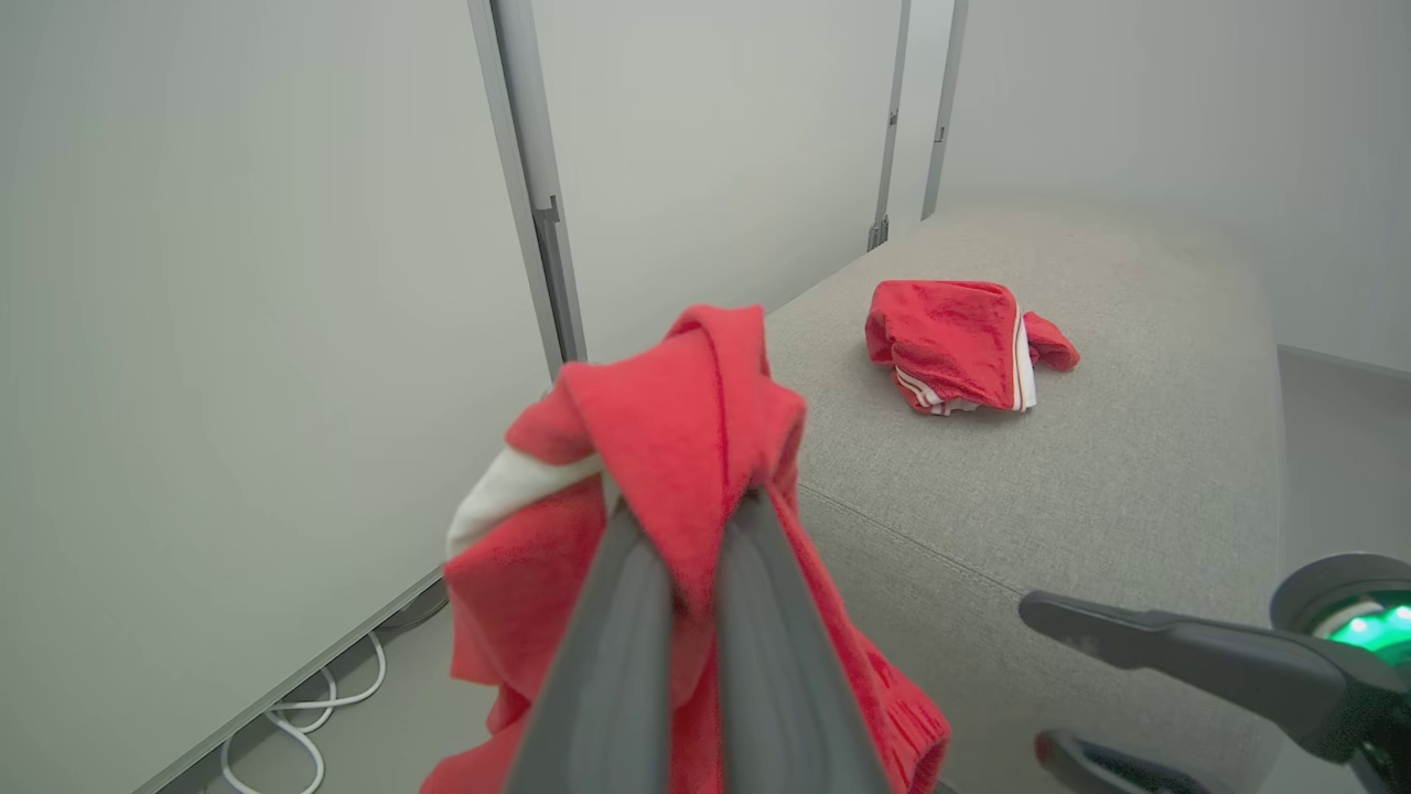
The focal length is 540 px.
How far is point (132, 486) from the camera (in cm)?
44.0
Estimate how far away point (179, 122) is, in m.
0.401
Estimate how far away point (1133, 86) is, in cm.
108.2
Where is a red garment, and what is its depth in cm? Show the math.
Pixel: (952, 338)
Opposite edges: (868, 347), (1074, 347)
Apparent span = 1074 - 868 = 206 px
Actual span ≈ 19.1 cm
Depth = focal length · actual span / apparent span = 540 · 19.1 / 206 = 50.1 cm
